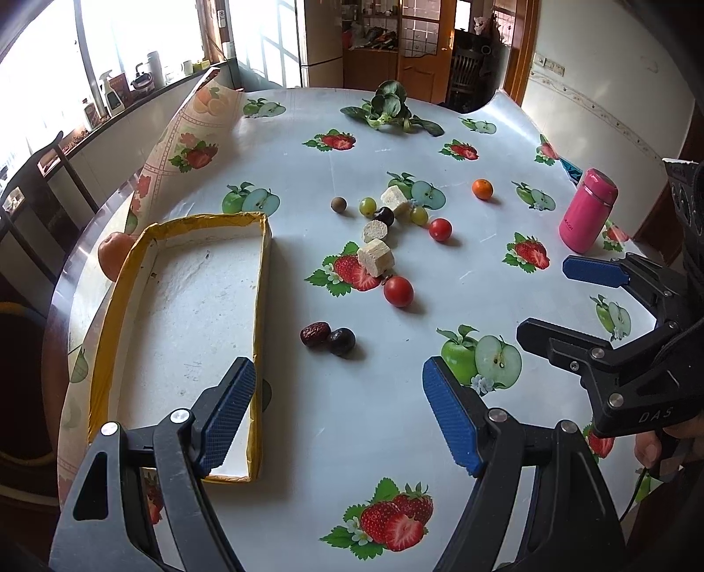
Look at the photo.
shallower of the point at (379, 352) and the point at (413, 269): The point at (379, 352)
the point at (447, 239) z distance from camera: 0.337 m
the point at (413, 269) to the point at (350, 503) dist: 0.256 m
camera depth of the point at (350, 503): 0.171 m
